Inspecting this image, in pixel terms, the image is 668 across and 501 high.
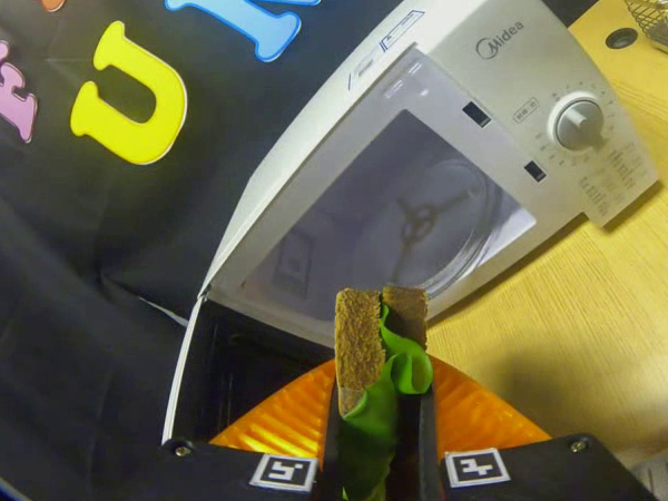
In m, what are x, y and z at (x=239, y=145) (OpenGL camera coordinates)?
(-0.199, 0.242, -0.705)

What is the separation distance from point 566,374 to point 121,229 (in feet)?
3.283

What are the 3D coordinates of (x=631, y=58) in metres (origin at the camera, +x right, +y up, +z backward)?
(0.373, 0.275, -0.281)

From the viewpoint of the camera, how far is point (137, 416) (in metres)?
0.760

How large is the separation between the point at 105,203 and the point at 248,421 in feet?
3.091

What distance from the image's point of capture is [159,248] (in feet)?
2.949

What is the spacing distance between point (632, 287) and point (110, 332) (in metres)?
1.108

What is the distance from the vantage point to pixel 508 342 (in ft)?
1.004

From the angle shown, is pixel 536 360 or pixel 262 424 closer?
pixel 262 424

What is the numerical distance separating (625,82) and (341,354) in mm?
462

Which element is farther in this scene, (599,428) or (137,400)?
(137,400)

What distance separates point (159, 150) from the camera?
0.720 meters

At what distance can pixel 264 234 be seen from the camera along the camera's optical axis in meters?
0.288

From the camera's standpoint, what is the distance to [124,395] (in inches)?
30.56

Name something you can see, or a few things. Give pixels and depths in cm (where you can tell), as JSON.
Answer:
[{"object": "white microwave oven", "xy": [438, 148]}, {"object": "orange ribbed plate", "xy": [282, 421], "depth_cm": 9.6}, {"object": "green leaf filling", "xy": [371, 424], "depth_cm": 9.7}]

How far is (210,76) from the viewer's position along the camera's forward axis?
60.4 cm

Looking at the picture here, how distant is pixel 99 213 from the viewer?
2.746 feet

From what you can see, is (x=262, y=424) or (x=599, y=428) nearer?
(x=262, y=424)
